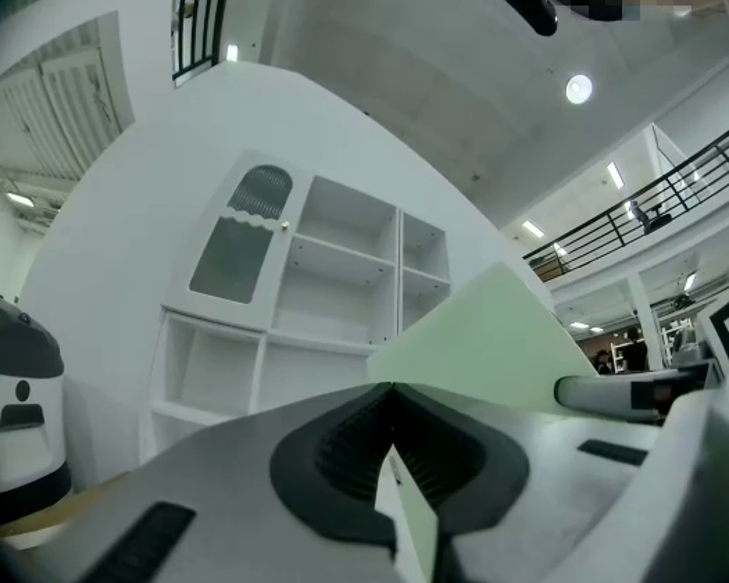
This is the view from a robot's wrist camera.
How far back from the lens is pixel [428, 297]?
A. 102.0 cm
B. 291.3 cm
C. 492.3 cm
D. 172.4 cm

A

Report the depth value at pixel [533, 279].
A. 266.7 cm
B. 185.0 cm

B

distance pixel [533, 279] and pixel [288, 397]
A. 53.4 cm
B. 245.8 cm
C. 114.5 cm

B

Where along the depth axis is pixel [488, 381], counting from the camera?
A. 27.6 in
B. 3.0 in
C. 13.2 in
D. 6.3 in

D

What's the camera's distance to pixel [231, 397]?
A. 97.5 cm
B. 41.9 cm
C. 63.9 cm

C

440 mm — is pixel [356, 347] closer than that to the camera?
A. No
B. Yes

A

